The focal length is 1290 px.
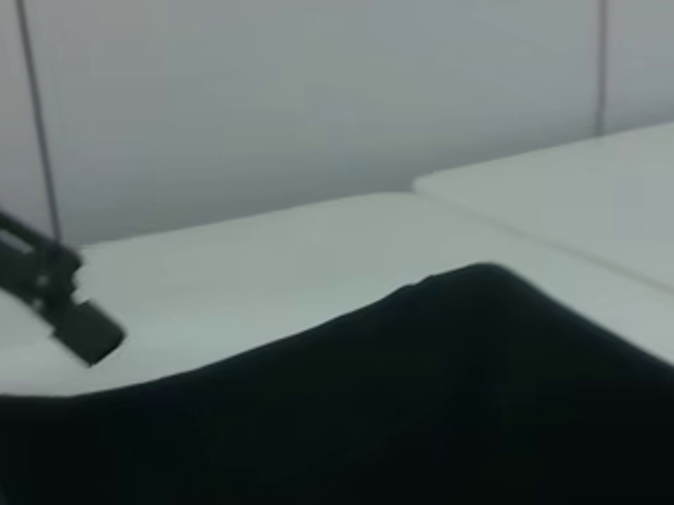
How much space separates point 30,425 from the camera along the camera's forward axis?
0.488 meters

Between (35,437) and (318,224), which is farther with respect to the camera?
(318,224)

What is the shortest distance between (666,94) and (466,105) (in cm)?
16.9

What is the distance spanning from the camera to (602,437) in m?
0.471

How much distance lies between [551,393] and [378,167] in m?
0.394

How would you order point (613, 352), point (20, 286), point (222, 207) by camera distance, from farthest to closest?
point (222, 207), point (613, 352), point (20, 286)

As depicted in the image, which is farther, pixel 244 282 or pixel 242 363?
pixel 244 282

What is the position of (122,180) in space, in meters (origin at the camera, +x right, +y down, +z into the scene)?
(-0.133, -0.045, 0.807)

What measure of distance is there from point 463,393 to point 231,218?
0.361 metres

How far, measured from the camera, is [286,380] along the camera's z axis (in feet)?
1.741

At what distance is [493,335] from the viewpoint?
565 millimetres

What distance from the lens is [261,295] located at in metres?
0.656

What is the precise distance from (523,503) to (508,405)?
0.076 metres

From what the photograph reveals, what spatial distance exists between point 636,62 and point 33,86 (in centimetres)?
43.3

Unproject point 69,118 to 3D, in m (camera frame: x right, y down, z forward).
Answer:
(-0.161, -0.080, 0.784)

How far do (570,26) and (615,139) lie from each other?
85 millimetres

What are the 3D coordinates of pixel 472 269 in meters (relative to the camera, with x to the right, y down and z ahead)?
(0.067, 0.008, 0.637)

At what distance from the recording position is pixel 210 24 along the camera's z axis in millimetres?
805

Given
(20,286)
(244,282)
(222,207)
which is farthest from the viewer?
(222,207)

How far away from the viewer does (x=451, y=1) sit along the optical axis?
87.0 centimetres

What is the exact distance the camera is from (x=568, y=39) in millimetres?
917

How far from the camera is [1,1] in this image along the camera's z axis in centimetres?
75.1
